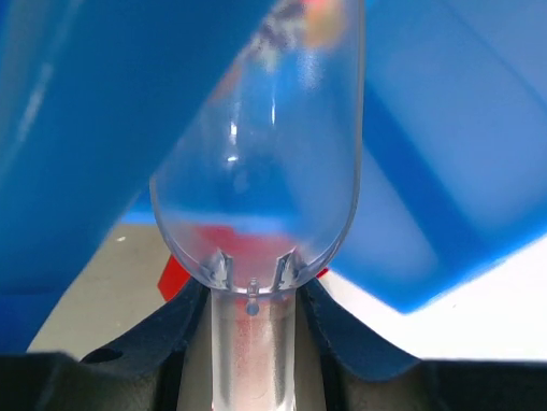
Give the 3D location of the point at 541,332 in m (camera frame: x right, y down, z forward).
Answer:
(0.311, 0.148, 0.485)

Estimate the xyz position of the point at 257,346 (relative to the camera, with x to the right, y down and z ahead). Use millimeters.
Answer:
(-5, 41, 120)

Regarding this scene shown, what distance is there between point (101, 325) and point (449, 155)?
339 mm

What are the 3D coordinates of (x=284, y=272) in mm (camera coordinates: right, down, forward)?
(3, 19, 120)

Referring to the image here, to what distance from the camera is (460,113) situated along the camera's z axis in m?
0.151

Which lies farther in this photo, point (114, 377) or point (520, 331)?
point (520, 331)

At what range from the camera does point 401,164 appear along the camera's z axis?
0.549 ft

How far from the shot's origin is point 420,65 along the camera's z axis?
0.162 metres

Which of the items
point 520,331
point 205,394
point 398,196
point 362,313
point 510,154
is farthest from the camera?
point 362,313

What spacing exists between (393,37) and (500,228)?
85 mm

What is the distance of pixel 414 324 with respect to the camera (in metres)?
0.611

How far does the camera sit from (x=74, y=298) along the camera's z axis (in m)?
0.302

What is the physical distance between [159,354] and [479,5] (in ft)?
0.488

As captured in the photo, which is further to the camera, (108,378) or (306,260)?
(306,260)

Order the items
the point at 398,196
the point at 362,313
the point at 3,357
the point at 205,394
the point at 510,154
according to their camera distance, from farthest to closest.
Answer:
the point at 362,313 → the point at 398,196 → the point at 510,154 → the point at 205,394 → the point at 3,357

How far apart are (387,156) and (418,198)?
21 millimetres

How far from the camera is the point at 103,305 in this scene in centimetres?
34.3

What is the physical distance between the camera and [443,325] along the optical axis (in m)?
0.576

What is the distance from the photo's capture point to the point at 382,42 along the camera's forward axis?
0.567 feet

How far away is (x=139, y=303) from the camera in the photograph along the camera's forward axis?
0.388m

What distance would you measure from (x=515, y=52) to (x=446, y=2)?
33 millimetres

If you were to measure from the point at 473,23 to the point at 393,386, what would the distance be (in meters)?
0.144

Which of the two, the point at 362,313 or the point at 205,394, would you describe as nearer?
the point at 205,394
